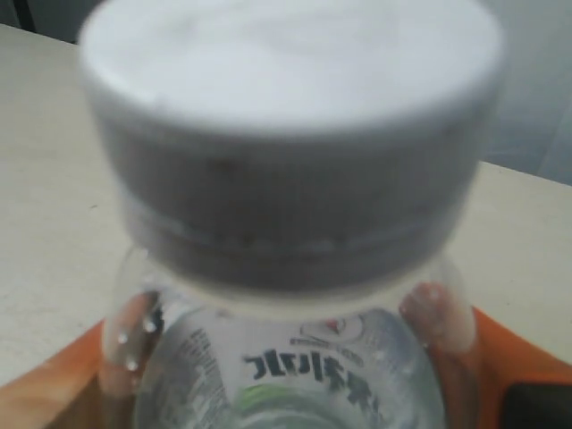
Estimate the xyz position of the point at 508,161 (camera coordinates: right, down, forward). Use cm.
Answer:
(24.0, -3.8, 47.5)

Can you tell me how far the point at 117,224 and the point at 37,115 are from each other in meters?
0.216

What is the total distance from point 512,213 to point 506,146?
11.9cm

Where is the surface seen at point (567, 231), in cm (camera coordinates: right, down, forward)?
(23.1, 2.8, 36.3)

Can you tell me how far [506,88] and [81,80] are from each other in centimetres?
48.6

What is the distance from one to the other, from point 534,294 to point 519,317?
2.7 centimetres

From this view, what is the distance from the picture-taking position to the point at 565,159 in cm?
44.6

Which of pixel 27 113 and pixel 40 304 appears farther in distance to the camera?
pixel 27 113

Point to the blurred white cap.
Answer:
[290, 107]

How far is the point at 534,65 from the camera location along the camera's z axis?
41.3 centimetres

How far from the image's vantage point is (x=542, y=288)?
1.040 ft

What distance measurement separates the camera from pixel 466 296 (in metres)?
0.310

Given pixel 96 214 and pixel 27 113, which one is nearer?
pixel 96 214

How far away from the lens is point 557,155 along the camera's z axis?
44.7 cm

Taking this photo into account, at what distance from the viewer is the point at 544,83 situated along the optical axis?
1.367ft

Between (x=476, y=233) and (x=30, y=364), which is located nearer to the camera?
(x=30, y=364)

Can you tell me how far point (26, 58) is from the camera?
0.599 metres

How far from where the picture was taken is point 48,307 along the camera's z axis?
298 millimetres
